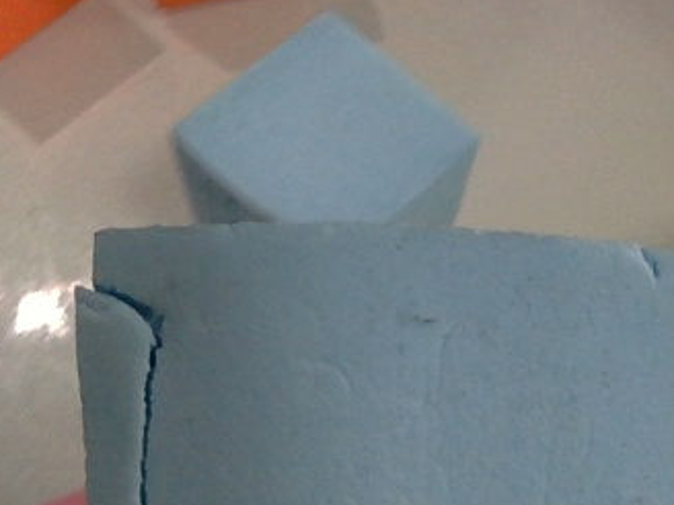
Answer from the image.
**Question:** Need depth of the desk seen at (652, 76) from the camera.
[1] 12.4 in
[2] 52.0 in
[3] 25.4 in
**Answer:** 1

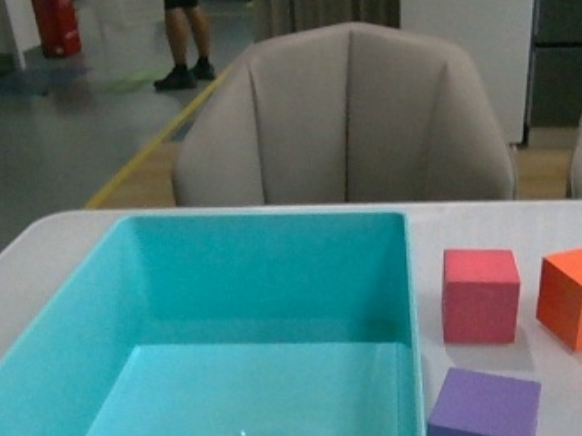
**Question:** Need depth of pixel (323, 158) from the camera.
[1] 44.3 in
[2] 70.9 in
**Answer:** 1

